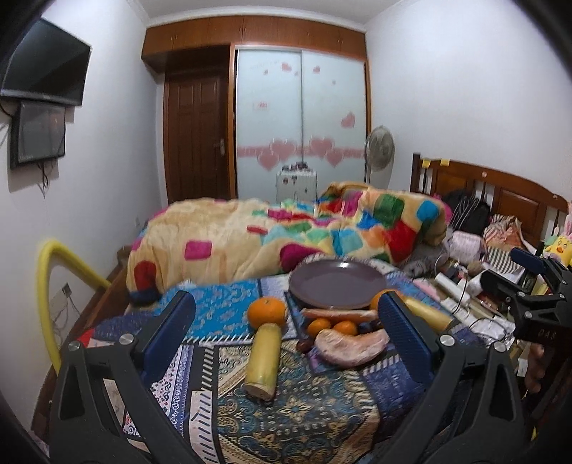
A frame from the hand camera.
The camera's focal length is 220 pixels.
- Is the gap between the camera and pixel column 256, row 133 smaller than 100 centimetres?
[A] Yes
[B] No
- B
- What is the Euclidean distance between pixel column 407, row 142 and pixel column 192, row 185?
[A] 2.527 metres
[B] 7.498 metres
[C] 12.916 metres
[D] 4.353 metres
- A
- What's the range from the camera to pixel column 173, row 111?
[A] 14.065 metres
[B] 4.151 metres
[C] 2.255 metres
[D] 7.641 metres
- C
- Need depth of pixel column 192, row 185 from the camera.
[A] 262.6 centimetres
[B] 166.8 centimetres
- A
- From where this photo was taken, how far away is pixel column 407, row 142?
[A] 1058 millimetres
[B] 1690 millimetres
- B
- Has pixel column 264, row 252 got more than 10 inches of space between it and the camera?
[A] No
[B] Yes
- B
